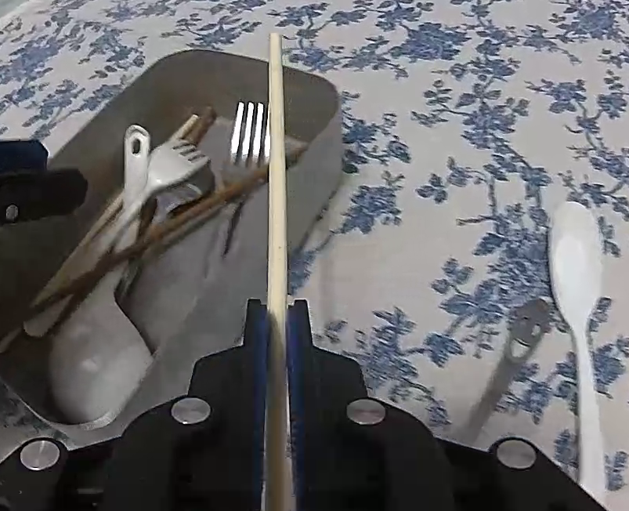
Prompt: Tell me: the pale chopstick near (276, 170) or point (418, 170), which is nearer the camera? Answer in a sentence.
Response: When the pale chopstick near (276, 170) and point (418, 170) are compared by distance to the camera, the closer is the pale chopstick near (276, 170).

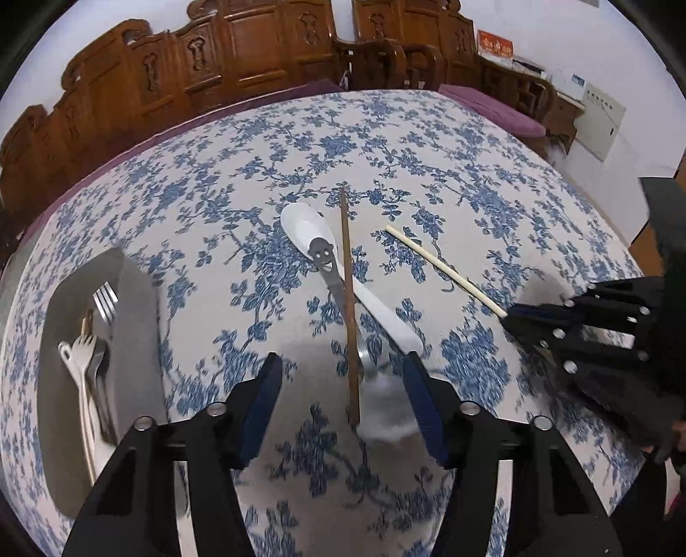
Prompt: Tell me: the white spoon near (304, 223) or the brown chopstick near (350, 309), which is nearer the camera? Answer in a sentence.
Response: When the white spoon near (304, 223) and the brown chopstick near (350, 309) are compared by distance to the camera, the closer is the brown chopstick.

